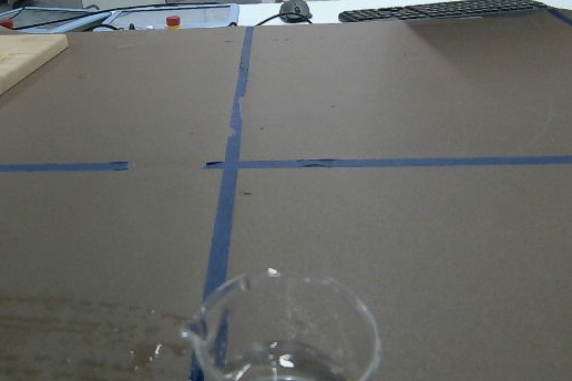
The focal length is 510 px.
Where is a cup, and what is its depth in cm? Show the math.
Position in the image: (271, 327)
Opposite edges: (185, 326), (376, 326)
Apparent span = 376 - 185 = 191 px
True span ≈ 8.0 cm
Depth = focal length * true span / apparent span = 510 * 8.0 / 191 = 21.4 cm
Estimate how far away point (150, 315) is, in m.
0.227
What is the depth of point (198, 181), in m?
0.333
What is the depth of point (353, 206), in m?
0.298
